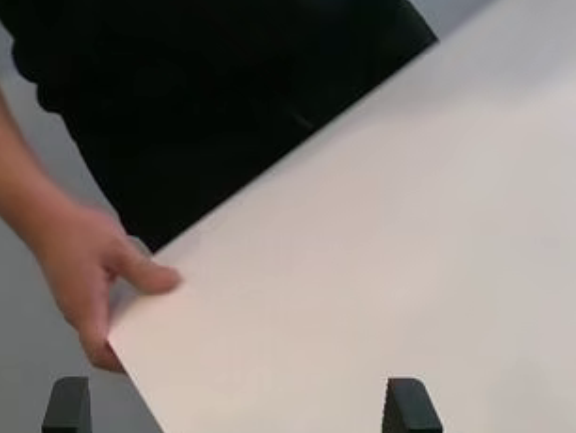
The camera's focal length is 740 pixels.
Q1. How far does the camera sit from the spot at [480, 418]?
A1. It's 13 in away.

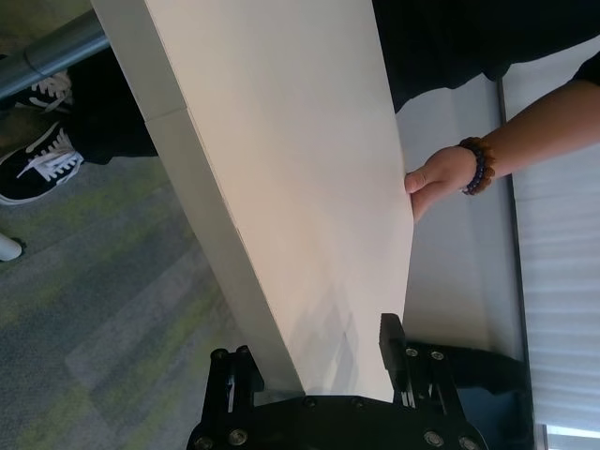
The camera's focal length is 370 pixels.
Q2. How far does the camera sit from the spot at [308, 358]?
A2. It's 5 in away.

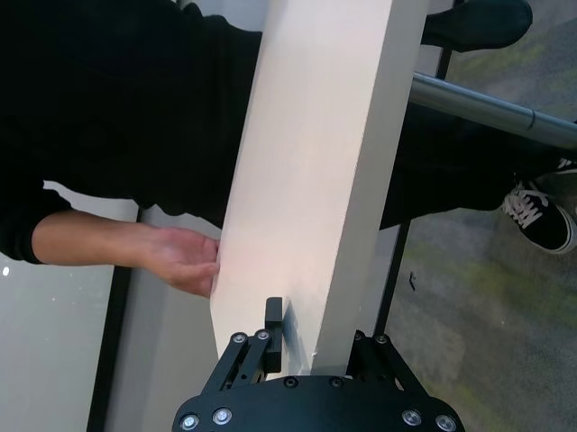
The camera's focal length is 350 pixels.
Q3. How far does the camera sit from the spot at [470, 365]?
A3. It's 39 in away.

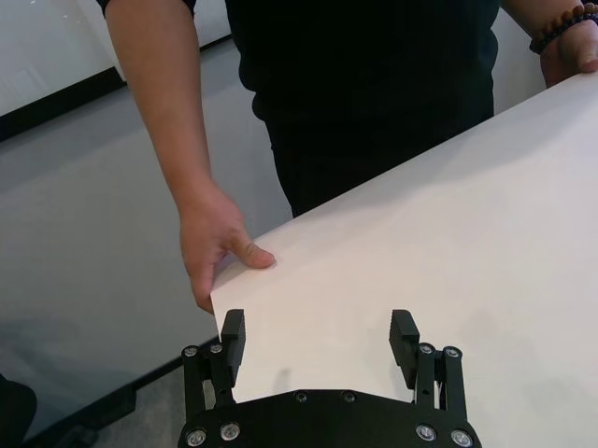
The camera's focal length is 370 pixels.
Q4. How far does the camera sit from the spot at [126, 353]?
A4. It's 55 in away.

